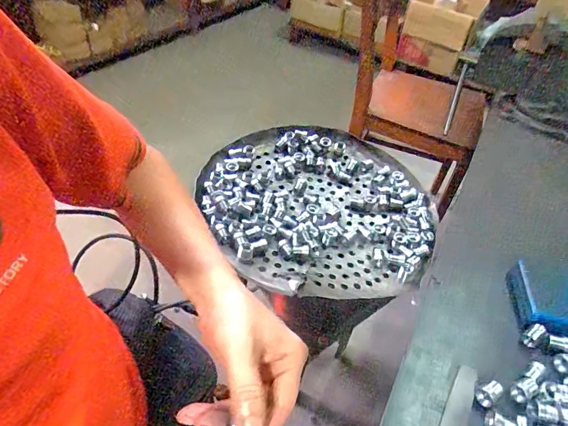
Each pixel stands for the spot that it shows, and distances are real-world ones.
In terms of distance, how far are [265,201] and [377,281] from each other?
0.215 m

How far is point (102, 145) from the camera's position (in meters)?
0.303

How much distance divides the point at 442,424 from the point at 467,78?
0.495m

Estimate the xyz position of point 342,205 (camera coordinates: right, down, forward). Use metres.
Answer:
(0.104, -0.014, 0.632)

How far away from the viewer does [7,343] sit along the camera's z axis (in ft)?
0.707

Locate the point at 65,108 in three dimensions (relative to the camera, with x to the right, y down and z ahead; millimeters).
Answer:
(-158, -76, 281)

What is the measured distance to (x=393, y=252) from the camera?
0.549 metres

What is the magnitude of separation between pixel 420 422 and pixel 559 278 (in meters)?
0.535

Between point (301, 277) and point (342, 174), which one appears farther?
point (342, 174)

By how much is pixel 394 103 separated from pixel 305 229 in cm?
44.1

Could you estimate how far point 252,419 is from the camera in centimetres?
23.1

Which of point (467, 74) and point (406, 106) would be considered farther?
point (406, 106)

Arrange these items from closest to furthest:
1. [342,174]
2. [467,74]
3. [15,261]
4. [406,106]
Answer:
[15,261], [467,74], [342,174], [406,106]

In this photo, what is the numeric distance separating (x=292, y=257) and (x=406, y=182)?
273 millimetres

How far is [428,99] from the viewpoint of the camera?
692 millimetres

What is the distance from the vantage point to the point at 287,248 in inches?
20.66

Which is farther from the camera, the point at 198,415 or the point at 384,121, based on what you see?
the point at 384,121

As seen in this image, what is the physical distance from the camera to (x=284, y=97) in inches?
23.90

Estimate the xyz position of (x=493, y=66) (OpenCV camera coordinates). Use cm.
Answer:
(31.3, -21.8, 51.2)

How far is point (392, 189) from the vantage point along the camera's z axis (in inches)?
24.82

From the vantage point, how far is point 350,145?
0.694m

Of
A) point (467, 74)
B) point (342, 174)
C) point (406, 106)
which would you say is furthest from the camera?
point (406, 106)

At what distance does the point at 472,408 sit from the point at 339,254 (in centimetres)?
26.2
